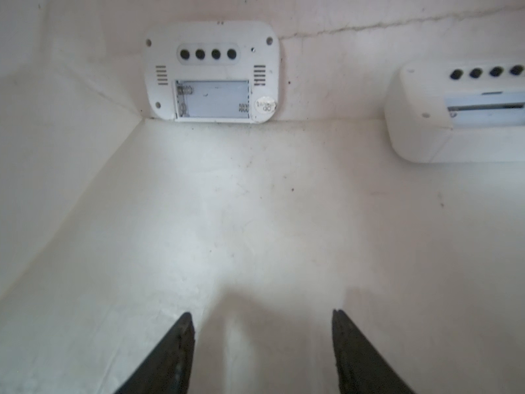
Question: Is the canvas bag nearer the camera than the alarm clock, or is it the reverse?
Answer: the canvas bag

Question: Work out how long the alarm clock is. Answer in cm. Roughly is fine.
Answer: around 10 cm

